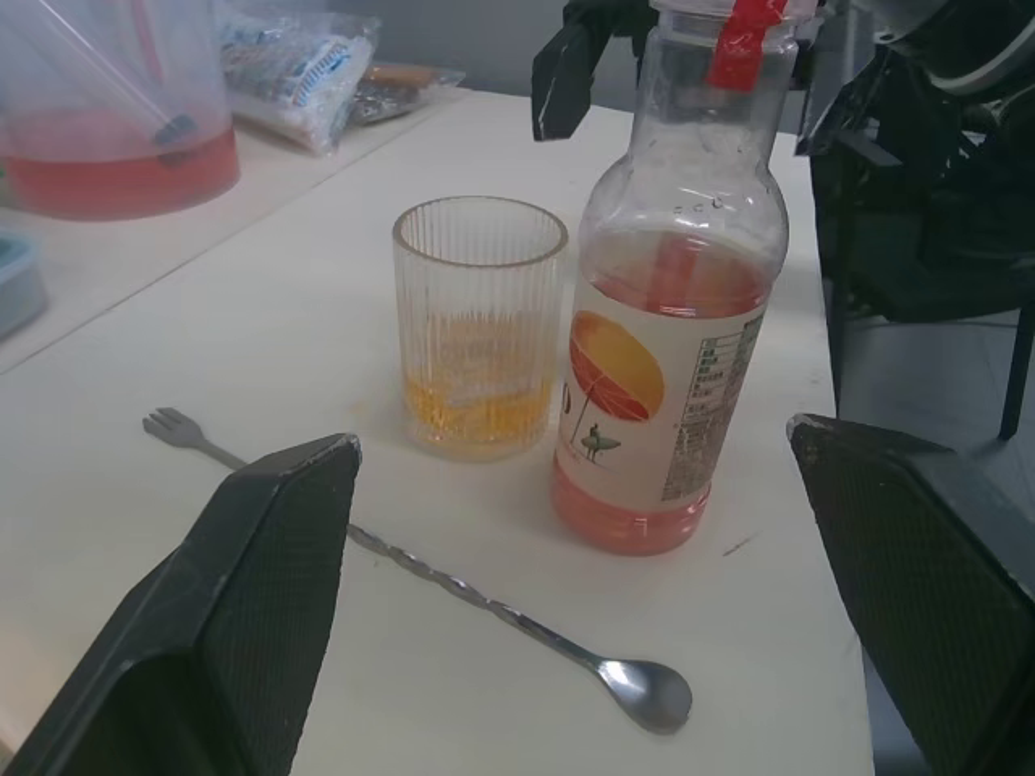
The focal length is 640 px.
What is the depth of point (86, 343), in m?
0.327
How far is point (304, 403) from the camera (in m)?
0.299
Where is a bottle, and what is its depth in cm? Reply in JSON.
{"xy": [684, 222], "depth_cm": 17.9}
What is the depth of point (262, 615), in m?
0.064
